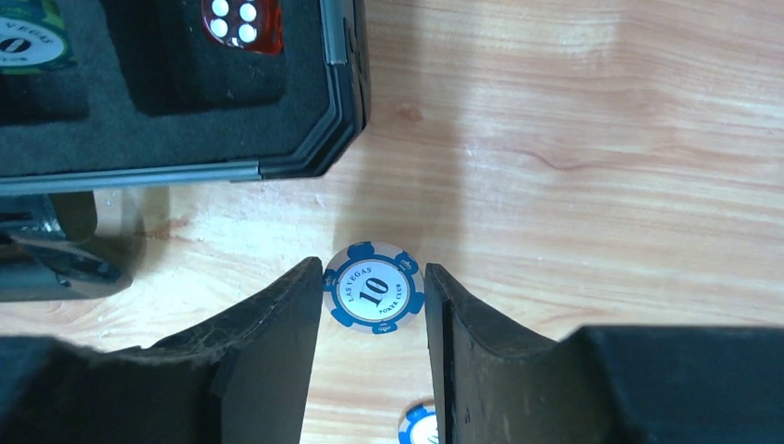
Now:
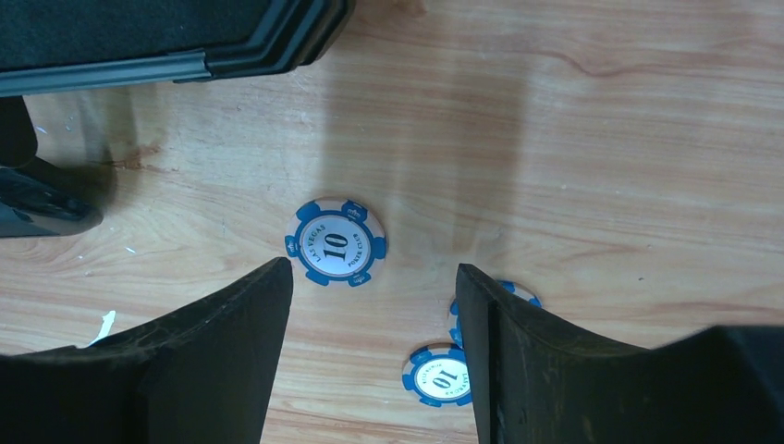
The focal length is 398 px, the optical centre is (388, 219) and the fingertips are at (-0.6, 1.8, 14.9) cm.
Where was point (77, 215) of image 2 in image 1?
[107, 279]
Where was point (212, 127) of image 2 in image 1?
[237, 204]
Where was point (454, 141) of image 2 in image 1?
[447, 220]
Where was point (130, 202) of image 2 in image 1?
[156, 268]
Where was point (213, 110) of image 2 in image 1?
[239, 190]
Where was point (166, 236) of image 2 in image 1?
[185, 299]
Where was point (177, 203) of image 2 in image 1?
[198, 270]
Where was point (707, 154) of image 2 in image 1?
[655, 232]
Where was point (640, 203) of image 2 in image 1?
[605, 273]
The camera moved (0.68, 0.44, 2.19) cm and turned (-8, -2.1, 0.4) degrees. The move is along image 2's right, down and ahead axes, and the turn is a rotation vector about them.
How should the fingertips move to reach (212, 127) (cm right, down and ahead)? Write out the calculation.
Same point in image 1: (237, 204)
Lens distortion: small
With the camera's turn undone = (237, 204) rotated by (8, 2.1, -0.4) degrees = (251, 149)
Shift in x = 251 - 212 = 39 px
Pixels from centre = 251 - 388 = -137 px
Depth = (focal length * move right - pixels from centre * move ahead) / shift = (398 * 0.68 - (-137) * 2.19) / 39 = (270.64 - (-300.03)) / 39 = 570.67 / 39 = 14.6 cm
Right of the camera = (x - centre x) * depth / focal length = (212 - 388) * 14.6 / 398 = -6.5 cm
Down from the camera = (y - centre y) * depth / focal length = (127 - 219) * 14.6 / 398 = -3.4 cm
From the fingertips = (right, down, depth) - fingertips = (-6.5, -3.4, 14.6) - (-0.6, 1.8, 14.9) = (-5.9, -5.2, -0.3) cm
Between the fingers? no
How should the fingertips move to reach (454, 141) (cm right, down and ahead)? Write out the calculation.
Same point in image 1: (447, 220)
Lens distortion: small
With the camera's turn undone = (447, 220) rotated by (8, 2.1, -0.4) degrees = (462, 163)
Shift in y = 163 - 141 = 22 px
Pixels from centre = 163 - 219 = -56 px
Depth = (focal length * move down - pixels from centre * move ahead) / shift = (398 * 0.44 - (-56) * 2.19) / 22 = (175.12 - (-122.64)) / 22 = 297.76 / 22 = 13.5 cm
Right of the camera = (x - centre x) * depth / focal length = (454 - 388) * 13.5 / 398 = 2.2 cm
Down from the camera = (y - centre y) * depth / focal length = (141 - 219) * 13.5 / 398 = -2.6 cm
From the fingertips = (right, down, depth) - fingertips = (2.2, -2.6, 13.5) - (-0.6, 1.8, 14.9) = (2.8, -4.4, -1.4) cm
Between the fingers? no
